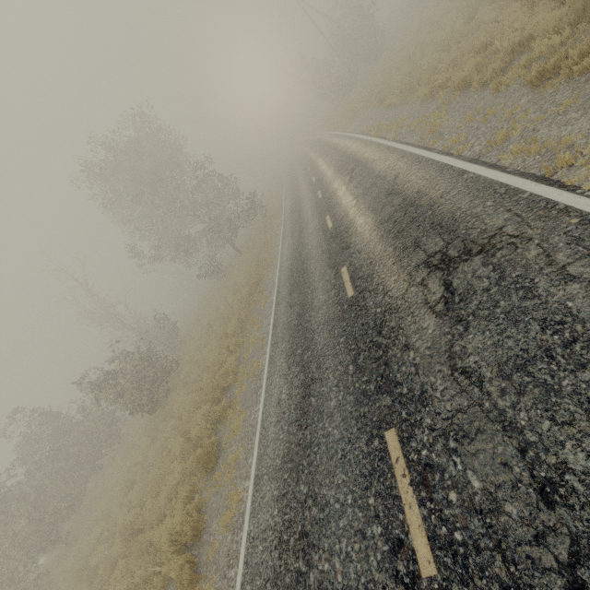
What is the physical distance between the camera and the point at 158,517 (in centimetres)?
909

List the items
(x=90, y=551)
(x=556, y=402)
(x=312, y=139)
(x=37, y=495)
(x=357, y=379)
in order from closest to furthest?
(x=556, y=402) < (x=357, y=379) < (x=90, y=551) < (x=37, y=495) < (x=312, y=139)

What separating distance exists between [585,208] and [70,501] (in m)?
25.9

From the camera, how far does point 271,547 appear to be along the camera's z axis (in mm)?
4656

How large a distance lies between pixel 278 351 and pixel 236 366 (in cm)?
369

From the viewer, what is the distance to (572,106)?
5.20m

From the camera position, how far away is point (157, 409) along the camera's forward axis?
17406 mm

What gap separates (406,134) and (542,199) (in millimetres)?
8417

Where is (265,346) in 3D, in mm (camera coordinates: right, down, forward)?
(-1060, 1810, 10438)

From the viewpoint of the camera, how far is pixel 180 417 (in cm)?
1405

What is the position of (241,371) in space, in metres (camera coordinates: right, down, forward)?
(-1.97, 2.78, 10.80)

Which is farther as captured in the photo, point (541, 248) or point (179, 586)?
point (179, 586)

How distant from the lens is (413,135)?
34.8 feet

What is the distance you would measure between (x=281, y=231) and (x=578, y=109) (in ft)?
51.4

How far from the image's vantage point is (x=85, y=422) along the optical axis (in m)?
20.5

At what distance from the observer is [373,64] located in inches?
1230

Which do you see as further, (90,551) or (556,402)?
(90,551)

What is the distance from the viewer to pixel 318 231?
40.3 ft

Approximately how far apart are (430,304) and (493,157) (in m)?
3.79

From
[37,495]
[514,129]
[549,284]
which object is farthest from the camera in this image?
[37,495]
